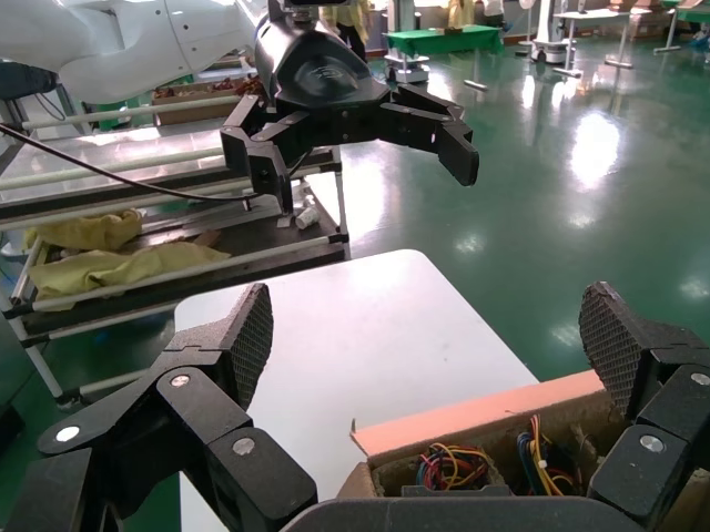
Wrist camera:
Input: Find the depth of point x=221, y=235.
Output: The estimated depth of point x=221, y=235 from the camera is 1783 millimetres.
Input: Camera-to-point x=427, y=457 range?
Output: Measured from the camera, point x=427, y=457 is 375 millimetres away.
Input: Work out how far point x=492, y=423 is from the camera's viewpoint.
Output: The z-distance from the camera to point x=492, y=423 is 405 millimetres.
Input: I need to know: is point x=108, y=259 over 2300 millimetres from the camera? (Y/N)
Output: N
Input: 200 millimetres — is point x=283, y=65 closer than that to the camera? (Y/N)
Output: N
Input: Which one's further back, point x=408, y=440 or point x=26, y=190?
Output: Ranking point x=408, y=440 and point x=26, y=190 by depth, the farther comes out as point x=26, y=190.
